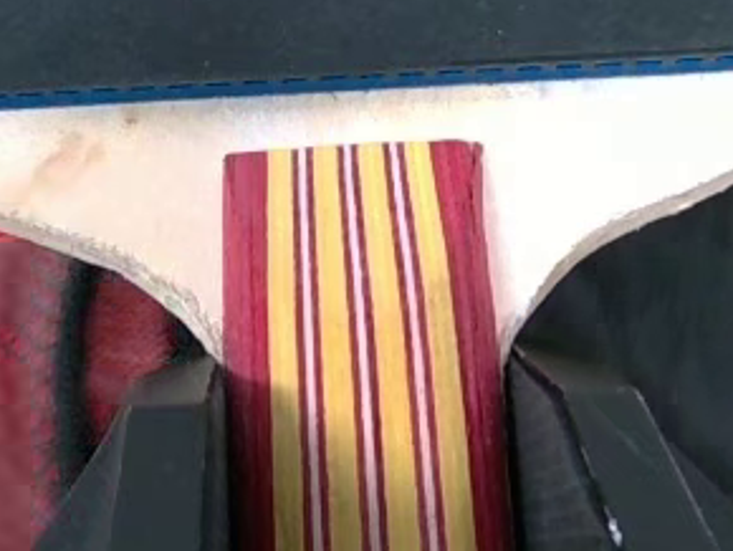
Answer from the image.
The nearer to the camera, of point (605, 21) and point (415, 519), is point (415, 519).
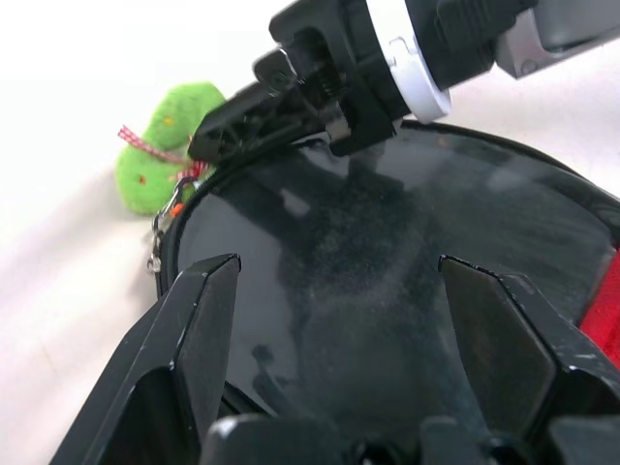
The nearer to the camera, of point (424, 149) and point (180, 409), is point (180, 409).
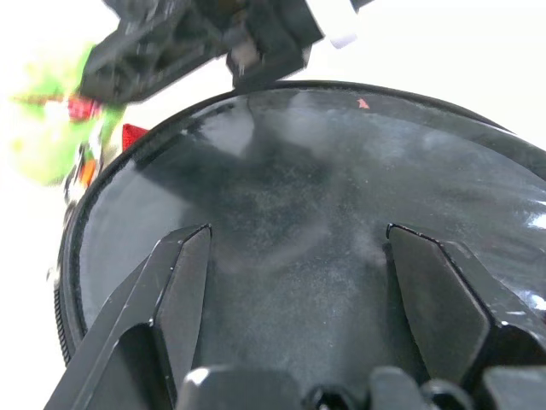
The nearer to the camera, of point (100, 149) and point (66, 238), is point (66, 238).
